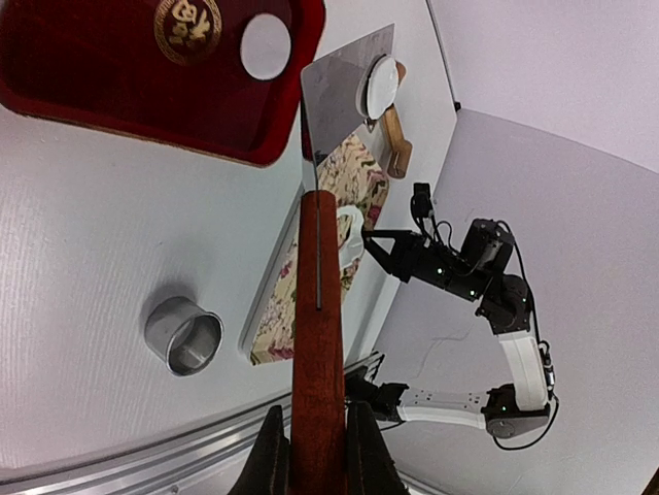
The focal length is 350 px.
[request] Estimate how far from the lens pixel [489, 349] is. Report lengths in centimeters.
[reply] 80.7 cm
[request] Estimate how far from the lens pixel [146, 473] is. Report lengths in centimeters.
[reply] 27.7 cm
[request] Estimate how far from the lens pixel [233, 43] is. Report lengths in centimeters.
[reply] 22.6 cm
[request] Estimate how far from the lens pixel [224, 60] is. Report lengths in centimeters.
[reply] 22.7 cm
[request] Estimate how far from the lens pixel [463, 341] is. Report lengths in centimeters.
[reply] 84.1 cm
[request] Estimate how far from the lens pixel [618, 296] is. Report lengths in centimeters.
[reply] 67.2 cm
